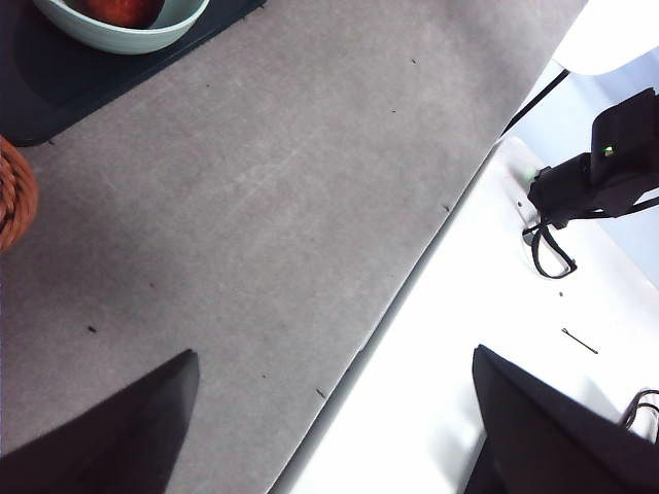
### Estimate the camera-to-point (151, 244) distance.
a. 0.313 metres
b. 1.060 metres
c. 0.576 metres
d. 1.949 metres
a. 0.313 metres

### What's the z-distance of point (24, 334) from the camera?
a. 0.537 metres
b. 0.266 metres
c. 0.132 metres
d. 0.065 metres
b. 0.266 metres

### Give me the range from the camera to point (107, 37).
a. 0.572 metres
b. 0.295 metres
b. 0.295 metres

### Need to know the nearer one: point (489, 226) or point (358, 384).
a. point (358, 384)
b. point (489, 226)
a. point (358, 384)

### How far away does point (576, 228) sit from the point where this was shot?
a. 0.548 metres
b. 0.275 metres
a. 0.548 metres

